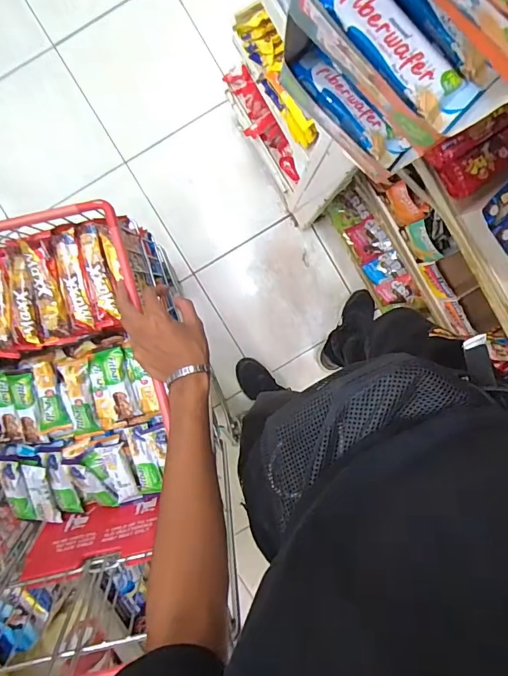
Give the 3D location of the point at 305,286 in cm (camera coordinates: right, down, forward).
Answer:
(16.1, -16.3, 130.7)

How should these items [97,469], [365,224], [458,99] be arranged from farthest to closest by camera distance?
[365,224]
[97,469]
[458,99]

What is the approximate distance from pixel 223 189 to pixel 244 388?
696 mm

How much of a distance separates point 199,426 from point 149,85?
1277 millimetres

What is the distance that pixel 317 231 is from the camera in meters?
1.274

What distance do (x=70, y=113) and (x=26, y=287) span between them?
92.8 cm

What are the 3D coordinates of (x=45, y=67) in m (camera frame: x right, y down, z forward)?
(-0.633, -0.822, 1.264)

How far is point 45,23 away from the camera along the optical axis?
1.230 metres

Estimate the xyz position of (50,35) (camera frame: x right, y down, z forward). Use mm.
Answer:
(-608, -905, 1246)

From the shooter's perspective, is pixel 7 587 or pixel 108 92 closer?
pixel 7 587

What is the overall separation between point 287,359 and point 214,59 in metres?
0.956

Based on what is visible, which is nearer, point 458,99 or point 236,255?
point 458,99

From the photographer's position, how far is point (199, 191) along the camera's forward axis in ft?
4.627

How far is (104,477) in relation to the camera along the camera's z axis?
706 millimetres

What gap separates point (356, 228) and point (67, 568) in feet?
3.227

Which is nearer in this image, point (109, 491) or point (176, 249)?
point (109, 491)

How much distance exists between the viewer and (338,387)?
367mm

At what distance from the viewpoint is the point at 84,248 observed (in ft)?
2.053

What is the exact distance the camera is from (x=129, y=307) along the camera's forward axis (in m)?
0.530

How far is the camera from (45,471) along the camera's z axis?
697 mm

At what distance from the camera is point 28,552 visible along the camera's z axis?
0.702m

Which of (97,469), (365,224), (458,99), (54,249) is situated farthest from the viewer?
(365,224)

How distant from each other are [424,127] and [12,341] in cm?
62.7
